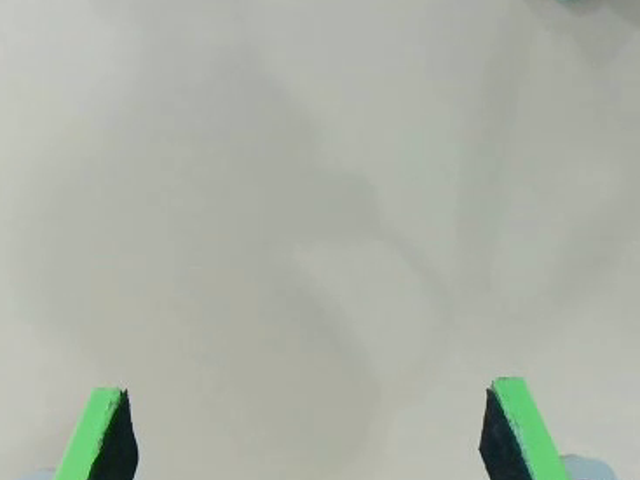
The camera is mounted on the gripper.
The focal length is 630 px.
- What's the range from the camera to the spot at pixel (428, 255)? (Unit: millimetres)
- 317 mm
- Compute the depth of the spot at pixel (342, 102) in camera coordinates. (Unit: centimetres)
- 32.0 cm
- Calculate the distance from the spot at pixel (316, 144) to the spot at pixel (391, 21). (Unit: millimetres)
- 77 mm
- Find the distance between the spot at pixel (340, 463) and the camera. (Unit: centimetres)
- 31.8 cm
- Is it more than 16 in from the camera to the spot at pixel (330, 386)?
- no
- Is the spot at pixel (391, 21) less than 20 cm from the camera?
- no
